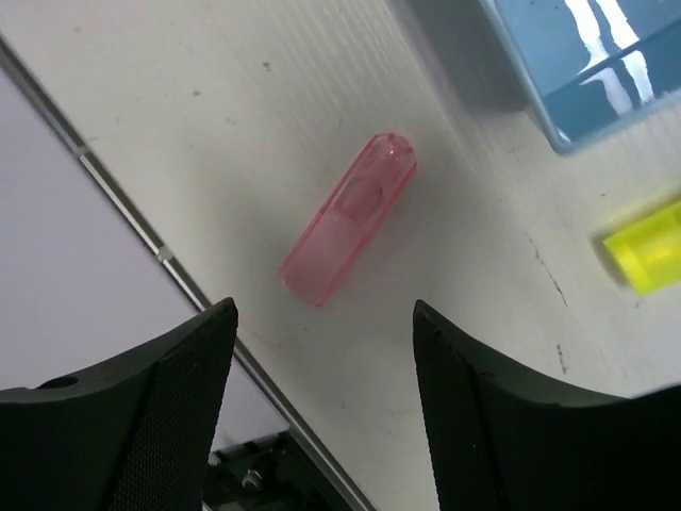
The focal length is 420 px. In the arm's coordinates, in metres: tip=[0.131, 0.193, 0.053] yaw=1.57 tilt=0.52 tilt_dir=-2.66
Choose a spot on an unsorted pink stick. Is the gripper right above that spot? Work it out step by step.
Unsorted pink stick: pixel (349, 218)
Going straight down, the gripper lands at: (351, 261)
Gap right in the image: about -0.001 m
Gap up in the image: about 0.020 m
Image right, in the arm's axes = (cos(yaw), sin(yaw)) = (cos(1.57), sin(1.57)) = (0.001, 1.000)
Image up, in the arm's axes = (-sin(yaw), cos(yaw)) = (-1.000, 0.001)
Move = gap right * image right + gap up * image up = -0.001 * (0.001, 1.000) + 0.020 * (-1.000, 0.001) = (-0.020, -0.001) m
Target = tip + move = (0.131, 0.193) + (-0.020, -0.001) = (0.111, 0.192) m
Distance to move = sqrt((-0.020)^2 + (-0.001)^2) = 0.02002 m
Lined up (within 0.02 m)? 0.02002 >= 0.02, so no
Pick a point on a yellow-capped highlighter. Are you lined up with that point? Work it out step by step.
Yellow-capped highlighter: pixel (644, 247)
Going straight down, the gripper lands at: (351, 261)
Gap right in the image: about 0.107 m
Gap up in the image: about 0.023 m
Image right, in the arm's axes = (cos(yaw), sin(yaw)) = (cos(1.57), sin(1.57)) = (0.001, 1.000)
Image up, in the arm's axes = (-sin(yaw), cos(yaw)) = (-1.000, 0.001)
Move = gap right * image right + gap up * image up = 0.107 * (0.001, 1.000) + 0.023 * (-1.000, 0.001) = (-0.023, 0.107) m
Target = tip + move = (0.131, 0.193) + (-0.023, 0.107) = (0.108, 0.300) m
Distance to move = sqrt((-0.023)^2 + 0.107^2) = 0.109 m
Lined up (within 0.02 m)? 0.109 >= 0.02, so no
